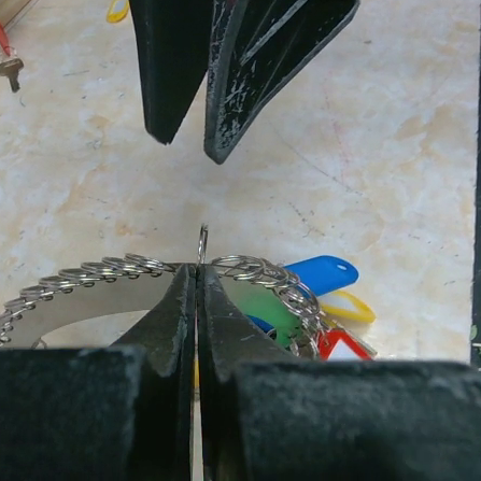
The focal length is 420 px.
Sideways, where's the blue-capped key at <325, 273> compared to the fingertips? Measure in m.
Right: 0.061 m.
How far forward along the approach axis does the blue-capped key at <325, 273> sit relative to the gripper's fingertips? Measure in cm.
3.2 cm.
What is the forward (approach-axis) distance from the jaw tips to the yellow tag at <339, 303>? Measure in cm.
3.0 cm.
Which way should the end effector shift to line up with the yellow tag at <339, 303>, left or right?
Right.
